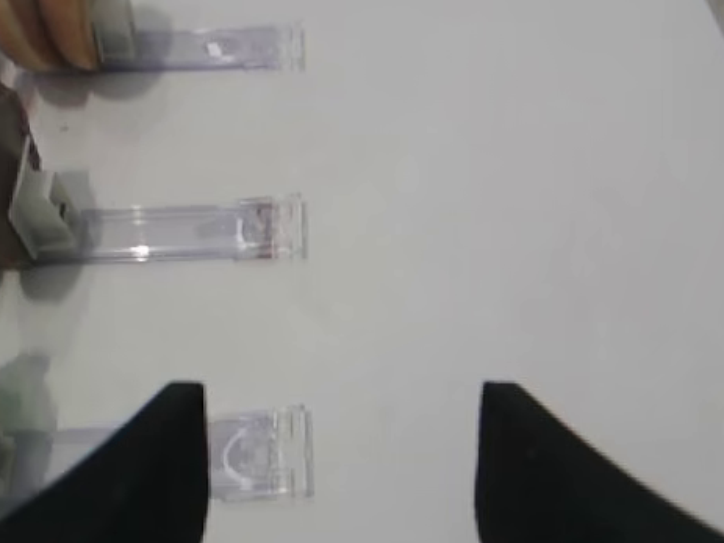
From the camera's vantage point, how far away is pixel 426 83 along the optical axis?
47.6 centimetres

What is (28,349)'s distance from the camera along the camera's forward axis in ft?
1.19

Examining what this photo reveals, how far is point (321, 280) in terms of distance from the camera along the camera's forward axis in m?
0.39

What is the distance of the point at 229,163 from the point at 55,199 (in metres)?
0.10

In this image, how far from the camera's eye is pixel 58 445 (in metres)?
0.34

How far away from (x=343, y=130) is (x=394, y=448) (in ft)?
0.65

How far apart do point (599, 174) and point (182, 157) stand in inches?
9.32

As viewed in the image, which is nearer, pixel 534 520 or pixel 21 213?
pixel 534 520

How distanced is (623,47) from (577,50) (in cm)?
2.9

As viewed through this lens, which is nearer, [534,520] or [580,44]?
[534,520]

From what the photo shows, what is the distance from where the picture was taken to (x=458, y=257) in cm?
39.9

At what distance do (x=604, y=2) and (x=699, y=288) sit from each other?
232mm

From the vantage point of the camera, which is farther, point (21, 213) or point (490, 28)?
point (490, 28)

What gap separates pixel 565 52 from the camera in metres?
0.49

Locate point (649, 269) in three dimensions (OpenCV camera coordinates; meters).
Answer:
(0.147, -0.001, 0.396)

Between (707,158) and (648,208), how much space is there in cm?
5.4

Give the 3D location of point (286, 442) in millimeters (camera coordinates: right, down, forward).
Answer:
(-33, 76, 338)

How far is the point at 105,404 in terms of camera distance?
34.7 cm

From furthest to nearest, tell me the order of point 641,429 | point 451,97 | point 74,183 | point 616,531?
point 451,97 → point 74,183 → point 641,429 → point 616,531

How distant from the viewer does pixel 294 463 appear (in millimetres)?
333

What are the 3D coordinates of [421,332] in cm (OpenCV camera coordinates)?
(2.9, 3.0, 37.2)

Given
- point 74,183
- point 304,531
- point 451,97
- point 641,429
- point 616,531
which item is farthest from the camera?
point 451,97

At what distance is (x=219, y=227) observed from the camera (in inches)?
16.04
